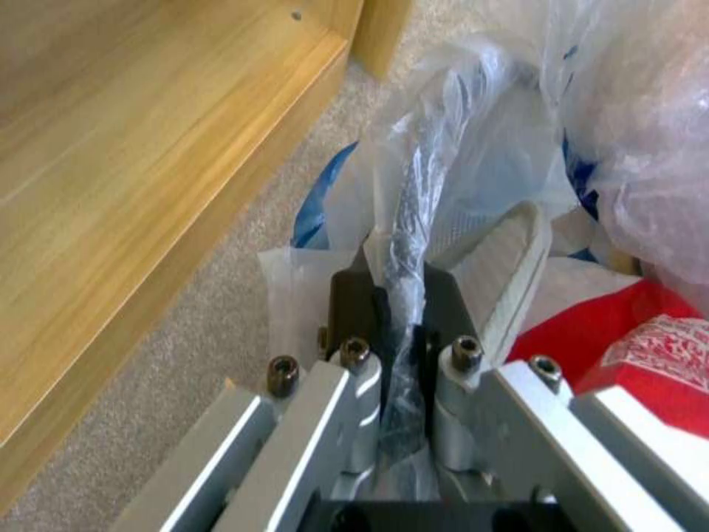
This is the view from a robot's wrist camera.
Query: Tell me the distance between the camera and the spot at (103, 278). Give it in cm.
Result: Estimated at 31.5cm.
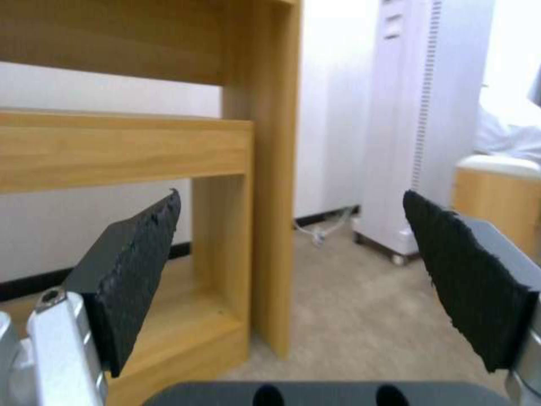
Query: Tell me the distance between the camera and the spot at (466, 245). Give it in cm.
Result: Estimated at 8.9cm.
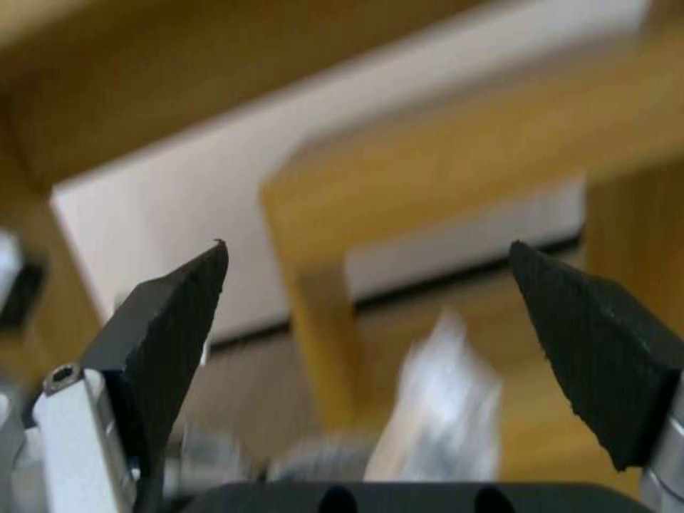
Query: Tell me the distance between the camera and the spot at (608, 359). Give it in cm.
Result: Estimated at 8.1cm.
